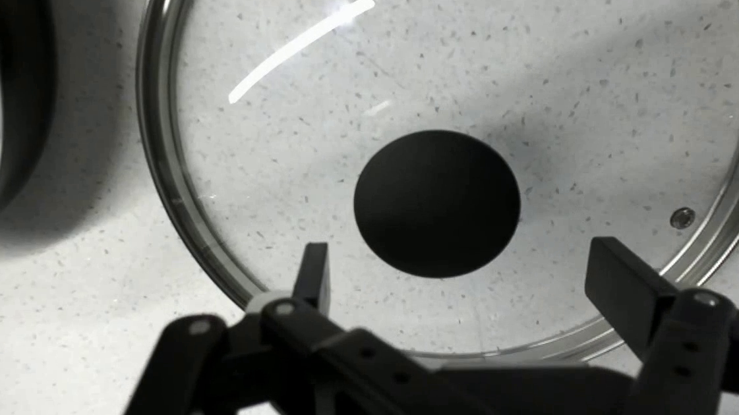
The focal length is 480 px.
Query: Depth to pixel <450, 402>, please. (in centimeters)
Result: 7.6cm
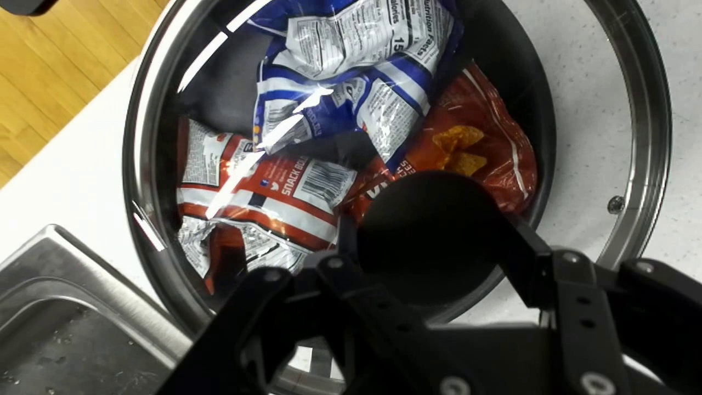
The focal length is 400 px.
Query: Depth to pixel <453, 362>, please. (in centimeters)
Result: 7.5cm
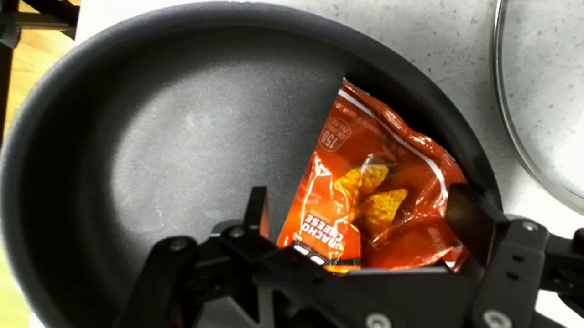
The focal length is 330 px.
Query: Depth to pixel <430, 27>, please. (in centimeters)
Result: 19.4cm
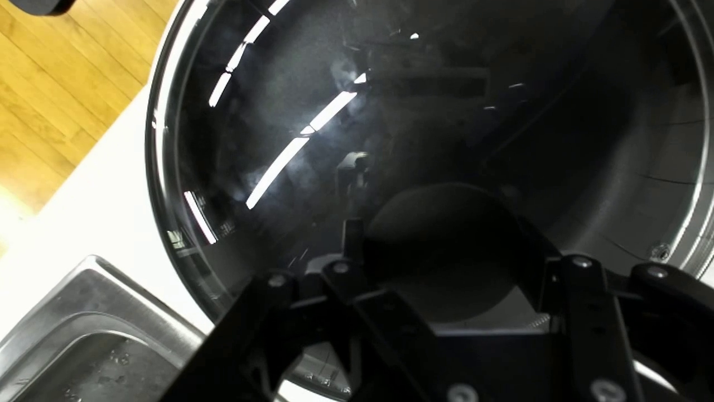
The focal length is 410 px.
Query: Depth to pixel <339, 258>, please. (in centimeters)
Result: 12.7cm
